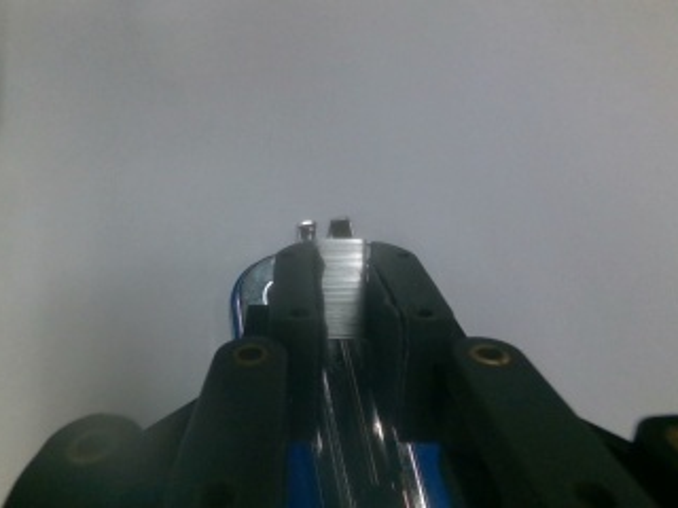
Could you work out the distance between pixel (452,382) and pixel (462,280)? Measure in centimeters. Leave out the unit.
10.0
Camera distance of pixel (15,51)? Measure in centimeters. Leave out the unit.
19.4
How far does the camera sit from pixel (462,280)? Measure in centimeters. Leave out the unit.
16.4
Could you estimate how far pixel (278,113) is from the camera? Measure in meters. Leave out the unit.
0.190
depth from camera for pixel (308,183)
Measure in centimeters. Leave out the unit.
17.6
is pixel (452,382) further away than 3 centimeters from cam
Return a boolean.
True
